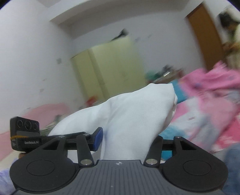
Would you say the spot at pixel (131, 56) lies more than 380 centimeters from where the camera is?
no

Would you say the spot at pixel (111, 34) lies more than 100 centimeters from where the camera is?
yes

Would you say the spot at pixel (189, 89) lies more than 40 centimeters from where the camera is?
yes

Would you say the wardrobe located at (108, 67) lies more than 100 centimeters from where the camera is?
yes

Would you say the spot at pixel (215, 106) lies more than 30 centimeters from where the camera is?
yes

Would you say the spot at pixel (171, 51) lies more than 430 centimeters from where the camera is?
no

